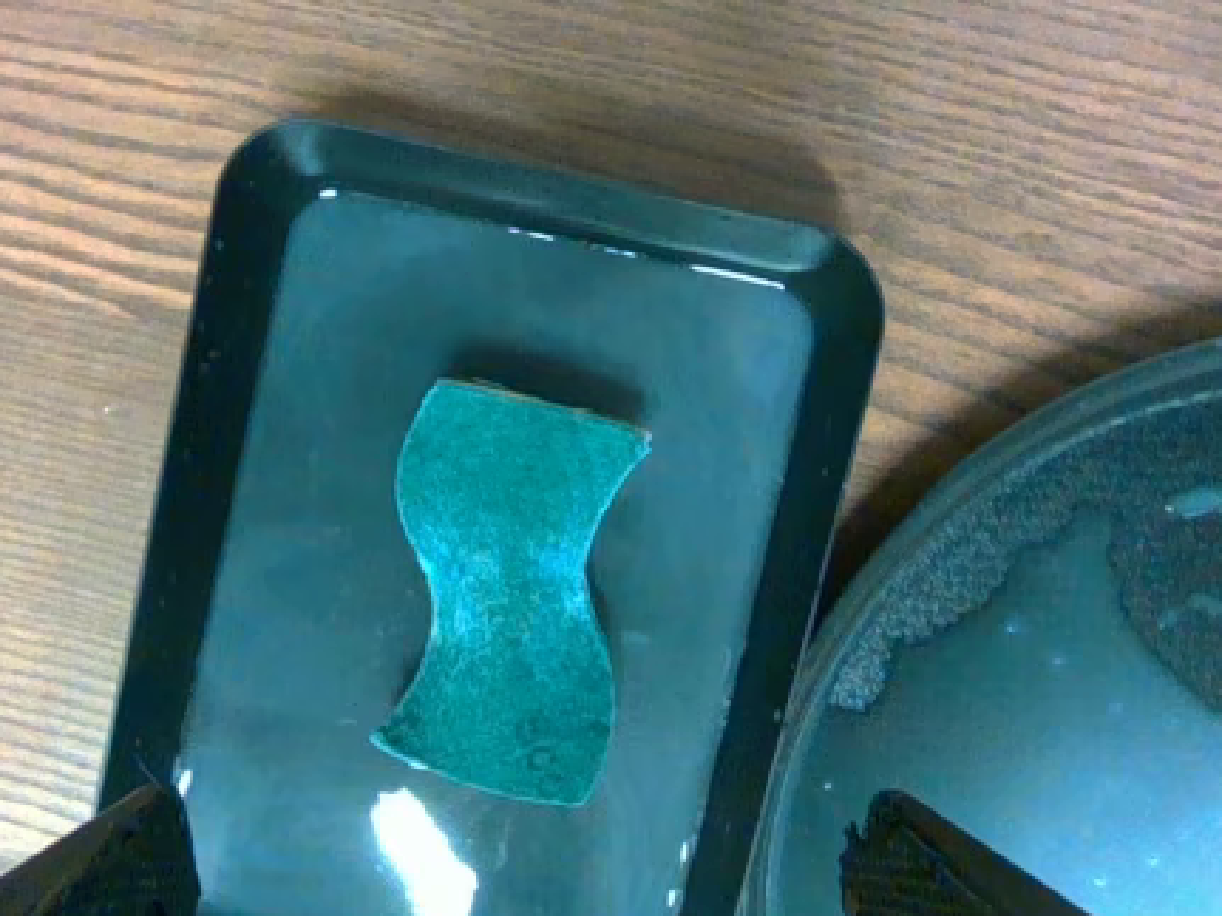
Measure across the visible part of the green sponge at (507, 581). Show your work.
True size ≈ 11.9 cm
Edge pixels: (479, 791), (532, 397)
Size in the image = √((532 - 479)² + (791 - 397)²) = 398 px
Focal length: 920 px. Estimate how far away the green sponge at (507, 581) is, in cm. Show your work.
Depth = focal length · true size / size in the image = 920 · 11.9 / 398 = 27.5 cm
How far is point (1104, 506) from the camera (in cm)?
28.2
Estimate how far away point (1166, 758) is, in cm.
28.6
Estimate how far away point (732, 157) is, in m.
0.287
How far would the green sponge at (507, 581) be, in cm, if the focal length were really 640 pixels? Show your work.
Depth = focal length · true size / size in the image = 640 · 11.9 / 398 = 19.1 cm
